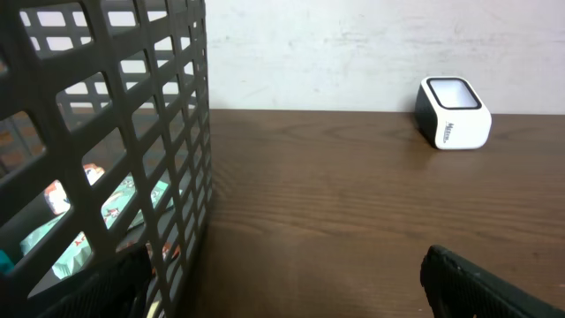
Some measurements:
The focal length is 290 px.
**Question:** From the camera's point of view, is the spot at column 92, row 200 or the spot at column 302, row 69 farther away?
**Answer:** the spot at column 302, row 69

**Question:** Range to the spot at column 552, row 87?
**Answer:** about 55.9 cm

**Question:** Please tell me the depth of the spot at column 518, row 179 as seen from the camera.
**Answer:** about 40.1 cm

**Question:** Determine whether the spot at column 475, row 56 or the spot at column 524, row 154 is closer to the camera.
**Answer:** the spot at column 524, row 154

